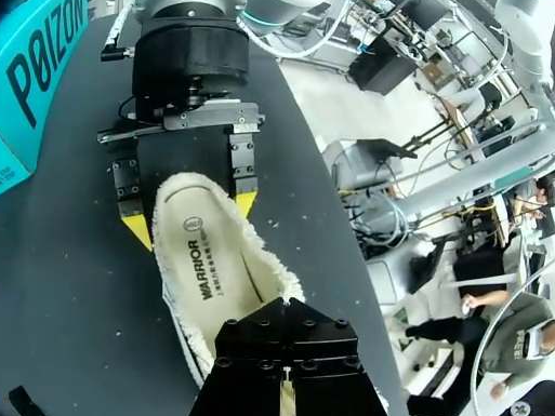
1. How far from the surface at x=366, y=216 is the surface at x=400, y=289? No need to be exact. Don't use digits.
fifteen inches
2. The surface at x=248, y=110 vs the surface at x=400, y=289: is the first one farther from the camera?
nope
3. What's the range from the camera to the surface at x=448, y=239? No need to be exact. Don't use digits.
thirty-five inches
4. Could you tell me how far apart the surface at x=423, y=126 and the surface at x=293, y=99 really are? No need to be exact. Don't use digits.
one hundred twelve inches
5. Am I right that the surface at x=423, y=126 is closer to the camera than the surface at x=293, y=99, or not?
nope
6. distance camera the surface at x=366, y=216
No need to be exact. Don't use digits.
forty inches
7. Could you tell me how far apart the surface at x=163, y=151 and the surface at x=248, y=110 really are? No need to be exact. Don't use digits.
four inches
